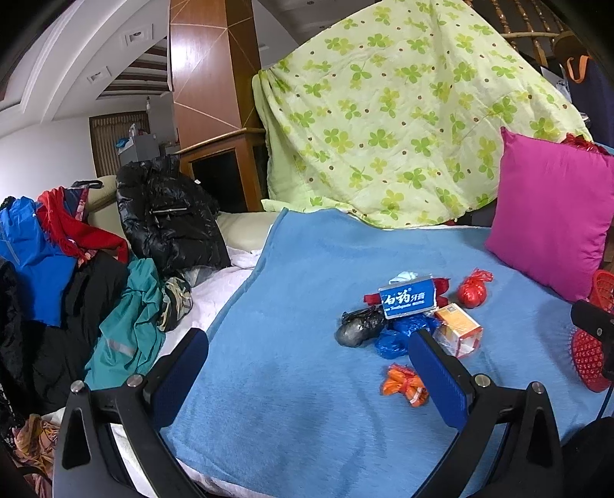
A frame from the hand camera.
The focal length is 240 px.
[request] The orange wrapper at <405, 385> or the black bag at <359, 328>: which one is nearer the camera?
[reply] It's the orange wrapper.
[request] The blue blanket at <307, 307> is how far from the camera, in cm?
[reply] Approximately 50 cm.
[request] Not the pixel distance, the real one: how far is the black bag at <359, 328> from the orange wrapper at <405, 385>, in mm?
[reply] About 125 mm, straight-line.
